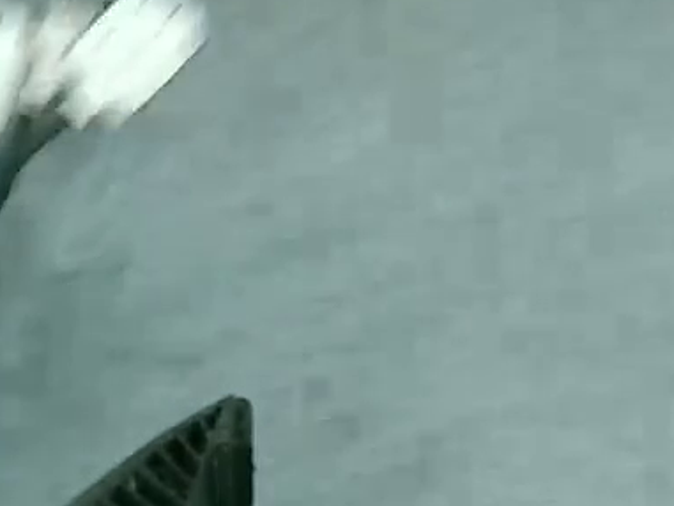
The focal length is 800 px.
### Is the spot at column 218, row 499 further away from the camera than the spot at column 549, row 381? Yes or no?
no

